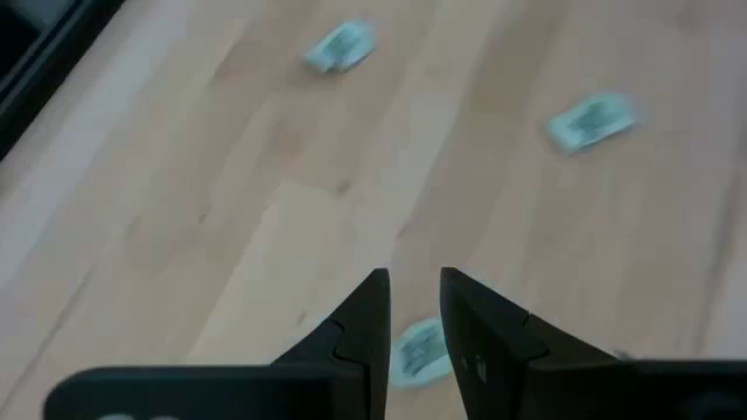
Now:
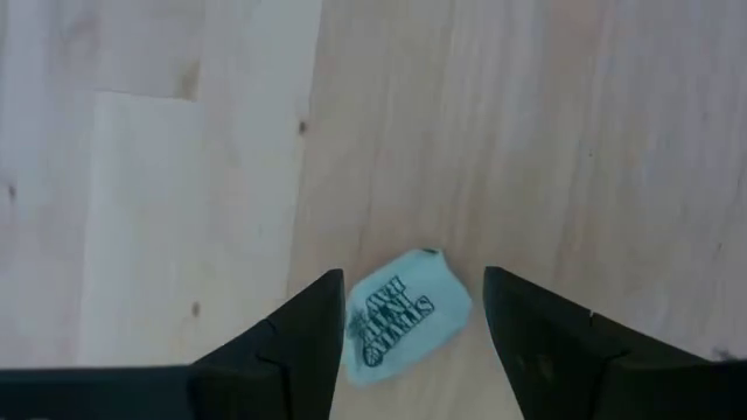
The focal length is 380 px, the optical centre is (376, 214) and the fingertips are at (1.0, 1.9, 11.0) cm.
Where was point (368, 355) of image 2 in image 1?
[411, 367]
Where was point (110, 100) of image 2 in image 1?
[290, 186]
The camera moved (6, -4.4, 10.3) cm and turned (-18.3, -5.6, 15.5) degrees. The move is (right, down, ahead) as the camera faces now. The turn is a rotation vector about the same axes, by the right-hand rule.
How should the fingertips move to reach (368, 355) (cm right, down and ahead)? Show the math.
In image 1: (411, 367)
Lens distortion: small
Without the rotation = (411, 367) rotated by (18.3, 5.6, -15.5) degrees = (467, 222)
Parallax in y = 222 - 355 = -133 px
Pixels from centre = 222 - 214 = 8 px
Depth = (focal length · move down - pixels from centre · move ahead) / parallax = (380 · (-4.4) - 8 · 10.3) / (-133) = (-1672 - 82.4) / (-133) = -1754.4 / (-133) = 13.2 cm
Right of the camera = (x - centre x) · depth / focal length = (368 - 376) · 13.2 / 380 = -0.3 cm
Down from the camera = (y - centre y) · depth / focal length = (355 - 214) · 13.2 / 380 = 4.9 cm
From the fingertips = (right, down, depth) - fingertips = (-0.3, 4.9, 13.2) - (1.0, 1.9, 11.0) = (-1.3, 3.0, 2.2) cm
Would the fingertips close on that exact spot? no
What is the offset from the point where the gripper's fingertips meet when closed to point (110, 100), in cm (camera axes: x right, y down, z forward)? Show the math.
In image 1: (290, 186)
Lens distortion: small
Without the rotation = (290, 186) rotated by (18.3, 5.6, -15.5) degrees = (302, 81)
Parallax in x = 302 - 110 = 192 px
Pixels from centre = 302 - 376 = -74 px
Depth = (focal length · move right - pixels from centre · move ahead) / parallax = (380 · 6 - (-74) · 10.3) / 192 = (2280 - (-762.2)) / 192 = 3042.2 / 192 = 15.8 cm
Right of the camera ≈ -11.3 cm
Down from the camera ≈ -4.8 cm
From the fingertips = (right, down, depth) - fingertips = (-11.3, -4.8, 15.8) - (1.0, 1.9, 11.0) = (-12.3, -6.7, 4.8) cm
Would the fingertips close on that exact spot? no
